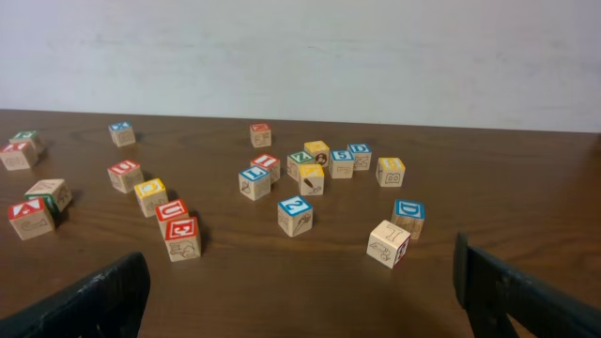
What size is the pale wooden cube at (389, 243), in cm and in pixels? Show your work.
Real size ≈ 4.0 cm
Opposite edges: (371, 232), (404, 253)
Size in the image = √((404 − 371)² + (253 − 232)²) = 39 px
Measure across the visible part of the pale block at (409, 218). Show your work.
Real size ≈ 3.2 cm
Opposite edges: (393, 215), (423, 222)
Size in the image = √((423 − 393)² + (222 − 215)²) = 31 px
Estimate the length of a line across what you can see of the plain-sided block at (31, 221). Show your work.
Real size ≈ 3.9 cm
Opposite edges: (25, 202), (36, 235)
Size in the image = √((36 − 25)² + (235 − 202)²) = 35 px
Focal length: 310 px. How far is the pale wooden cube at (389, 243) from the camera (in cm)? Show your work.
Depth = focal length × real size ÷ size in the image = 310 × 4.0 ÷ 39 = 31.8 cm
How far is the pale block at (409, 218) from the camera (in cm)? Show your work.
Depth = focal length × real size ÷ size in the image = 310 × 3.2 ÷ 31 = 32.0 cm
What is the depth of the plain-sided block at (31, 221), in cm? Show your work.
Depth = focal length × real size ÷ size in the image = 310 × 3.9 ÷ 35 = 34.5 cm
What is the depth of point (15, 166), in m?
0.44
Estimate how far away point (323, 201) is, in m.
0.40
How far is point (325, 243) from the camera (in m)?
0.33
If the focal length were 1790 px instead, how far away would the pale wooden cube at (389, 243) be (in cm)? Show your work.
Depth = focal length × real size ÷ size in the image = 1790 × 4.0 ÷ 39 = 183.6 cm
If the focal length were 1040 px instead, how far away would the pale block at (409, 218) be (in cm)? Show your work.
Depth = focal length × real size ÷ size in the image = 1040 × 3.2 ÷ 31 = 107.4 cm
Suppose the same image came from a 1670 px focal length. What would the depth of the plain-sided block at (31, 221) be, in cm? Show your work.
Depth = focal length × real size ÷ size in the image = 1670 × 3.9 ÷ 35 = 186.1 cm
